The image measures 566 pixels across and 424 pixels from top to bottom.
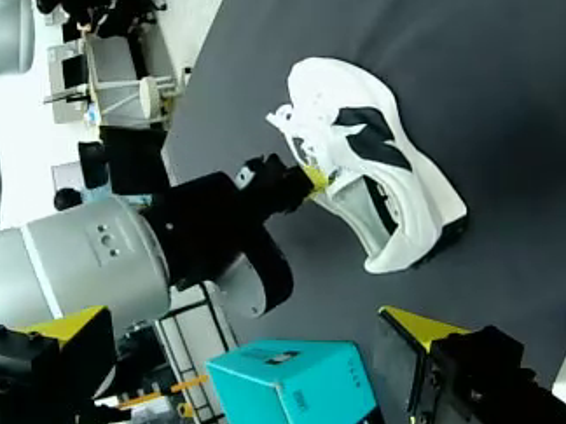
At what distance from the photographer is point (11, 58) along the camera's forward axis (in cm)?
44.6

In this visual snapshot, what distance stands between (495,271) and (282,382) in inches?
13.07

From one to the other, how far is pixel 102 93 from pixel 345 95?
3.443 metres

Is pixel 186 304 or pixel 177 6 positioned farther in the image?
pixel 186 304

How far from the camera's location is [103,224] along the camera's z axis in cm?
21.1

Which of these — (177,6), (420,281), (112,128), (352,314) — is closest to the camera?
(420,281)

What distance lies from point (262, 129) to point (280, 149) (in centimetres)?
5.9

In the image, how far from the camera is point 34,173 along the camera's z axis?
292.0cm

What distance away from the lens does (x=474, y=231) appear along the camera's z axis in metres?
0.358

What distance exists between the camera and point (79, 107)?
10.513 ft

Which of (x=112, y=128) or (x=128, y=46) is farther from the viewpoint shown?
(x=128, y=46)

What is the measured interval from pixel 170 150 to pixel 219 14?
1.878 feet

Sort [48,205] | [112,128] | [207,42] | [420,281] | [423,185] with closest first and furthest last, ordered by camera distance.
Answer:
[423,185] < [420,281] < [207,42] < [112,128] < [48,205]

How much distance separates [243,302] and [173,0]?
317.7 centimetres

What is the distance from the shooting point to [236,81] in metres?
0.681

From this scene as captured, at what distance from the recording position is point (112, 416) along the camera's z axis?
1.755m

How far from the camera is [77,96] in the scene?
9.958 ft

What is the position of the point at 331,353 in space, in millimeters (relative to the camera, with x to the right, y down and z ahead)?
(82, 232, 572)

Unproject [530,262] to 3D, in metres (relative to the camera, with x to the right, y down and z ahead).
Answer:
(0.247, 0.056, 0.307)

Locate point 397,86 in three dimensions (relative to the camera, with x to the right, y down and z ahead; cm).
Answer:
(13.3, -13.9, 38.9)

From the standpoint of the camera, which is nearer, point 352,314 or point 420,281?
point 420,281

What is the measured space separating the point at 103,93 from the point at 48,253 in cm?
357.4

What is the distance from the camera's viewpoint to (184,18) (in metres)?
2.600
